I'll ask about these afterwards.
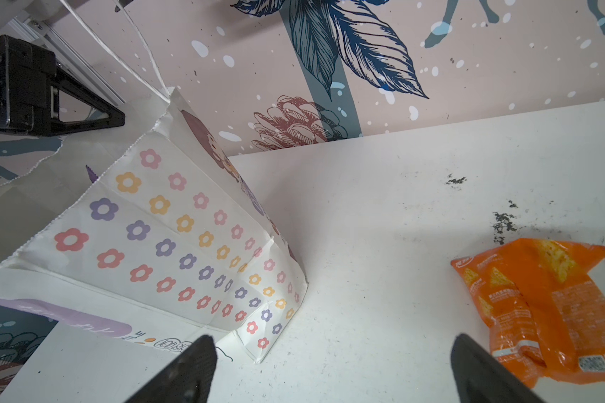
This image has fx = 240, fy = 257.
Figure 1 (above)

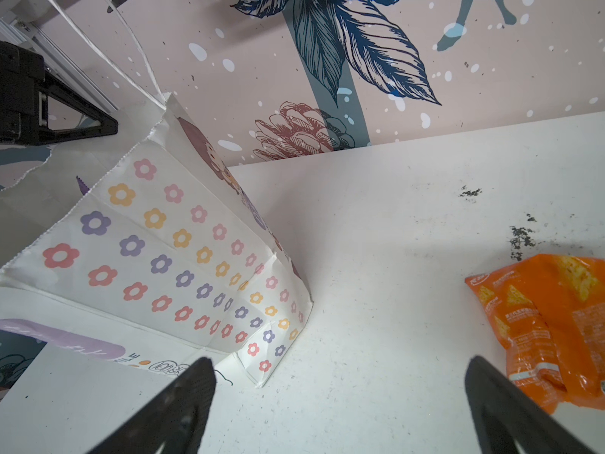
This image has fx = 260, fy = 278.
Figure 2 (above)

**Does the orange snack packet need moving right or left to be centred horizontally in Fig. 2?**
left

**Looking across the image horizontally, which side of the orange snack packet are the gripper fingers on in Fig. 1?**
left

